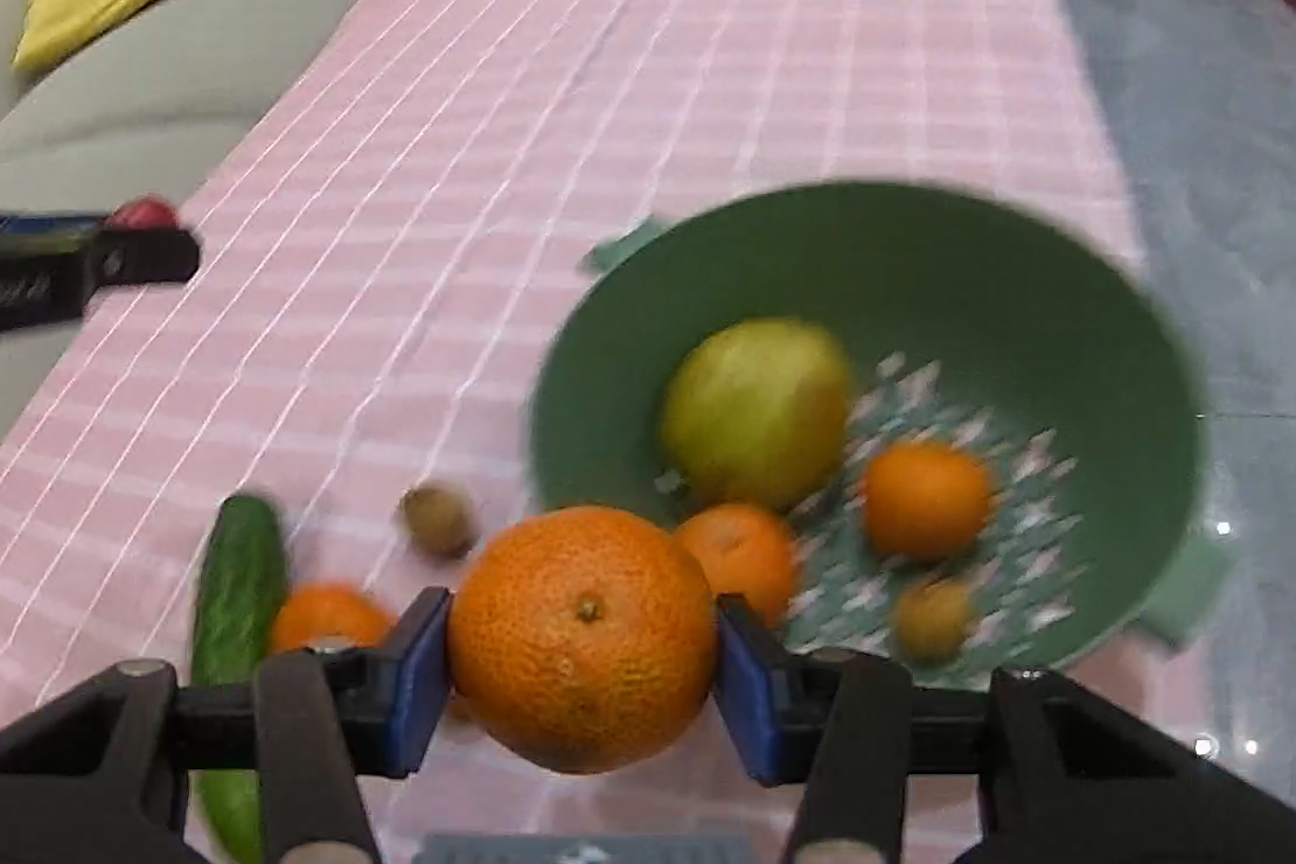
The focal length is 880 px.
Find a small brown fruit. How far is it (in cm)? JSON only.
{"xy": [438, 517], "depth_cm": 32.1}
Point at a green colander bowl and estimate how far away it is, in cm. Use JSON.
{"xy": [983, 328], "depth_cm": 30.2}
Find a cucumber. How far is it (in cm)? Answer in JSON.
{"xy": [244, 559], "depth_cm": 31.3}
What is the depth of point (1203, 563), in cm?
17.0
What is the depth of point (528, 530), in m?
0.136
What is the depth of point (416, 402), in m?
0.394
